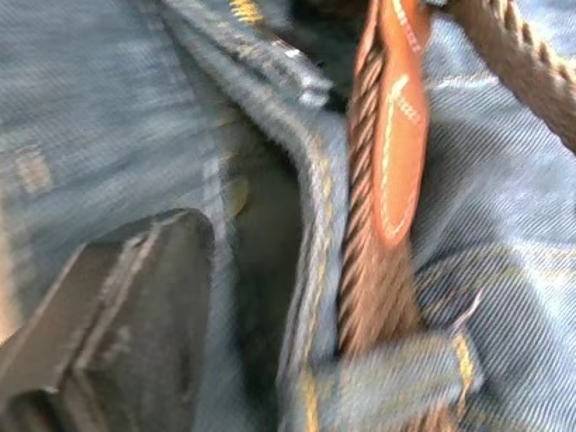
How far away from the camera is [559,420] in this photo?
0.109 meters

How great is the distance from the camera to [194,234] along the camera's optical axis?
0.092 m

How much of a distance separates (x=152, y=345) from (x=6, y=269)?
0.059 m

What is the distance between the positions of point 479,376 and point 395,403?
0.026 m

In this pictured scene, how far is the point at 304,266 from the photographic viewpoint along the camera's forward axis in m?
0.100

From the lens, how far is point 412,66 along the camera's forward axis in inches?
4.39

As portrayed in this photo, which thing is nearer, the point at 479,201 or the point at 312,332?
the point at 312,332

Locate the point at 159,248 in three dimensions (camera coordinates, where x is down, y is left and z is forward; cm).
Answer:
(0.4, 1.7, 7.8)

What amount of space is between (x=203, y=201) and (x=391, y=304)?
4.5 centimetres

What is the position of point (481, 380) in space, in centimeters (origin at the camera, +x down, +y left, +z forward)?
(3.4, -4.0, 11.2)

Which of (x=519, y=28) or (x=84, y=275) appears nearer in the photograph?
(x=84, y=275)

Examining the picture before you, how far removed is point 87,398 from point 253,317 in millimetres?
53

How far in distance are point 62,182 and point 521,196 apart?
104 millimetres

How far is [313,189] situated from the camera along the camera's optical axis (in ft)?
0.334

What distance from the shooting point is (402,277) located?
4.21 inches

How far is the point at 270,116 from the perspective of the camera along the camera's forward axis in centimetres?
11.2

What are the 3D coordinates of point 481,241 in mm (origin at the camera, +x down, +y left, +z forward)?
(6, -44, 123)

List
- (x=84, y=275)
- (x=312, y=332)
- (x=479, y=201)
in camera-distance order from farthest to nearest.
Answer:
(x=479, y=201) → (x=312, y=332) → (x=84, y=275)

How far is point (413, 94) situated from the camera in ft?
0.366

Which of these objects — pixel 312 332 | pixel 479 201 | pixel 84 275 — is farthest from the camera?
pixel 479 201

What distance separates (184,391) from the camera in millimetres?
81

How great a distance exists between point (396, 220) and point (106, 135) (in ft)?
0.215
